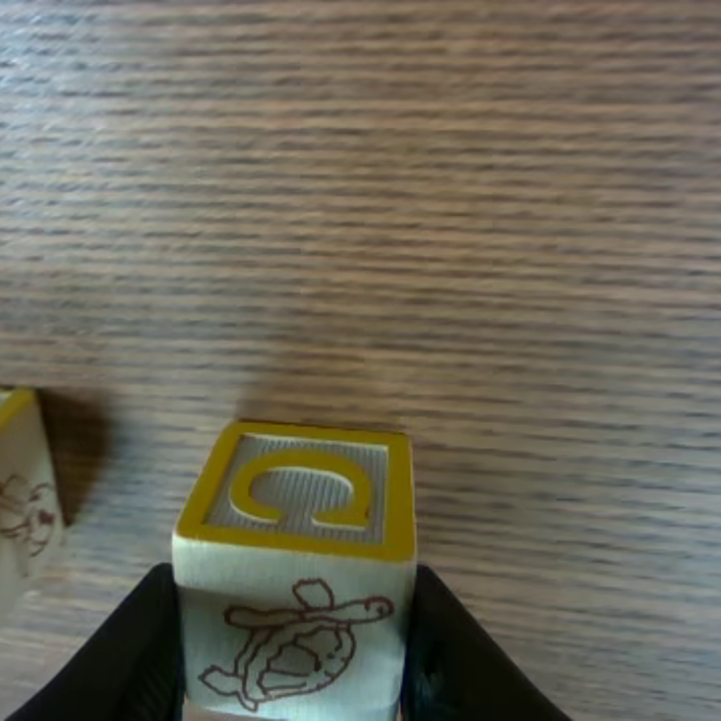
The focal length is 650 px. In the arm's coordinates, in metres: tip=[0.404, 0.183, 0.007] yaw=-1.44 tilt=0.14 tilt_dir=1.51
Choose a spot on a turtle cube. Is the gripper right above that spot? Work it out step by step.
Turtle cube: at (293, 537)
Spot straight below the gripper: (292, 597)
Gap right in the image ≈ 0.001 m
Gap up in the image ≈ 0.019 m
Image right, in the arm's axes = (cos(yaw), sin(yaw)) = (cos(-1.44), sin(-1.44)) = (0.130, -0.991)
Image up, in the arm's axes = (-sin(yaw), cos(yaw)) = (0.991, 0.130)
Move = gap right × image right + gap up × image up = 0.001 × (0.130, -0.991) + 0.019 × (0.991, 0.130) = (0.019, 0.001) m
New position = tip + move = (0.404, 0.183) + (0.019, 0.001) = (0.423, 0.184) m
Length of the move = √(0.019² + 0.001²) = 0.019 m
Lined up (within 0.02 m)? 0.019 < 0.02, so yes
